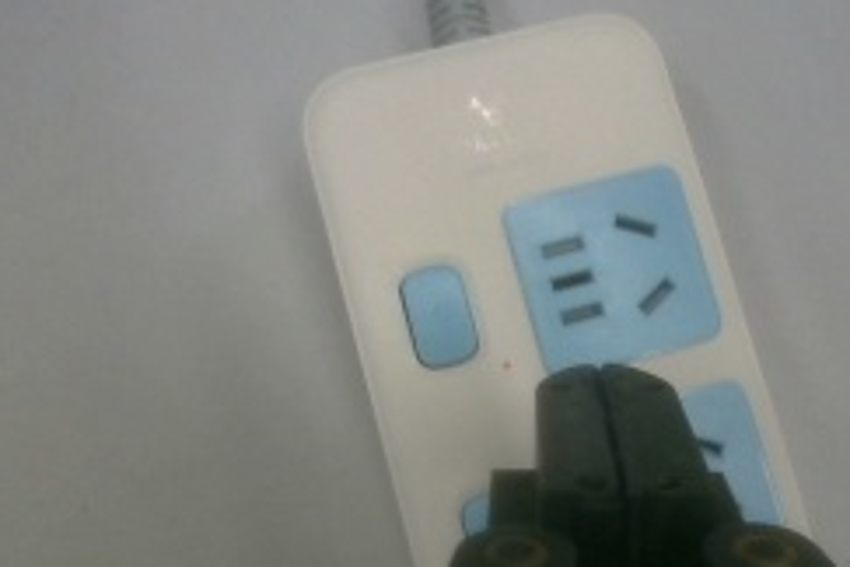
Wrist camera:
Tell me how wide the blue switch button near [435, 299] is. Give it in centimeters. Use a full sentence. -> The real-world width of the blue switch button near [435, 299] is close to 1.1 centimeters.
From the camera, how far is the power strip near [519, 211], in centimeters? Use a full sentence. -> The camera sees the power strip near [519, 211] at a depth of 14.0 centimeters.
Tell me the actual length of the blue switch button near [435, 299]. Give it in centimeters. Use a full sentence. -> The maximum extent of the blue switch button near [435, 299] is roughly 1.8 centimeters.
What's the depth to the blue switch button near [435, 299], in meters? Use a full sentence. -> The blue switch button near [435, 299] lies at roughly 0.137 meters from the camera.
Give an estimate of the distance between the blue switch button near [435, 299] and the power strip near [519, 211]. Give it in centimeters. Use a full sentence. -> The blue switch button near [435, 299] and the power strip near [519, 211] sit about 2.2 centimeters from each other.
